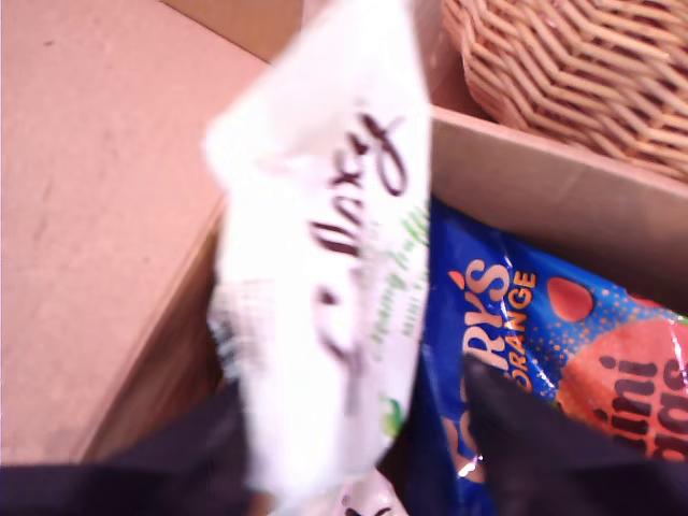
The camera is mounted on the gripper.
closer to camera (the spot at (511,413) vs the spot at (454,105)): The spot at (511,413)
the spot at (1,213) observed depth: 12.0 cm
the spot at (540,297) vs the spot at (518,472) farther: The spot at (540,297)
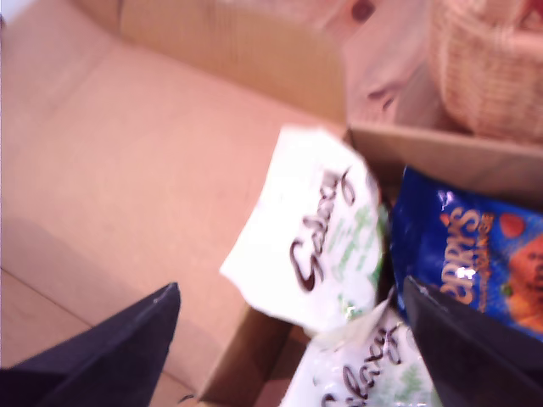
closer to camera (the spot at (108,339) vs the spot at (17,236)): The spot at (108,339)
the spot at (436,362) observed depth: 11.0 cm
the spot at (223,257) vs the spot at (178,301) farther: The spot at (223,257)
